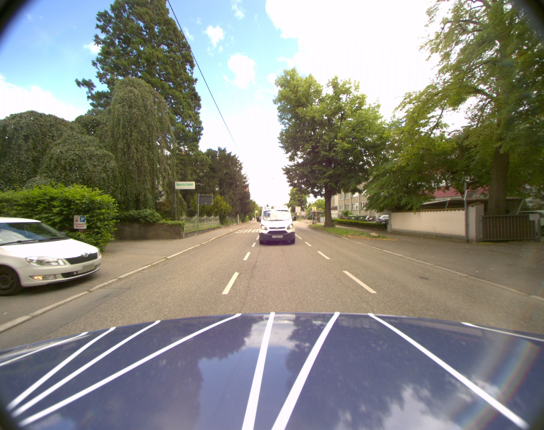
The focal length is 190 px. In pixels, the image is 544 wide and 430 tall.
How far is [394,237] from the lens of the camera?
1333cm

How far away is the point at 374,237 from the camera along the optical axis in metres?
12.3

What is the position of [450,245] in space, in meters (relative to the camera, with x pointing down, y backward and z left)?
(1.41, -9.32, -8.64)

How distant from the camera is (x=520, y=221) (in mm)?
9082

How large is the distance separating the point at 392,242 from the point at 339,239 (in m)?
3.53

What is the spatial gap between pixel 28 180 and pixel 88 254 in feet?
22.9

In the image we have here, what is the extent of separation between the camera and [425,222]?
485 inches

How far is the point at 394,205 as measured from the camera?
14339mm

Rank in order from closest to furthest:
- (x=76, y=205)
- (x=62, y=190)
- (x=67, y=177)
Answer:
(x=76, y=205), (x=62, y=190), (x=67, y=177)

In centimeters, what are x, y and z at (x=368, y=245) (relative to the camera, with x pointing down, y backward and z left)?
(157, -1047, -524)

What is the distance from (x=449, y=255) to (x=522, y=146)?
4.15 metres

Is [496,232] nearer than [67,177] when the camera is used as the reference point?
No

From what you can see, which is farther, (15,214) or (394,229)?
(394,229)

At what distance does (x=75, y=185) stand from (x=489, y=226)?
18910 mm

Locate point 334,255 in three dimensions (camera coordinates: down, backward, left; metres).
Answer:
(1.61, -8.05, -2.58)

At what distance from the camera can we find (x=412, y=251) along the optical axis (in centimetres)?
868

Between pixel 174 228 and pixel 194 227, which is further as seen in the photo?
pixel 194 227

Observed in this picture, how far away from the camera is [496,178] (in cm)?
946

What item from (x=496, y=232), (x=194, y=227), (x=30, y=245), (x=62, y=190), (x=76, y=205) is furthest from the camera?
(x=194, y=227)

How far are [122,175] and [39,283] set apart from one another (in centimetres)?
863

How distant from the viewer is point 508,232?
29.9 feet

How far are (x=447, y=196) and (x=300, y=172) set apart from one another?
19797 millimetres

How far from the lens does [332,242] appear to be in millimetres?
12159
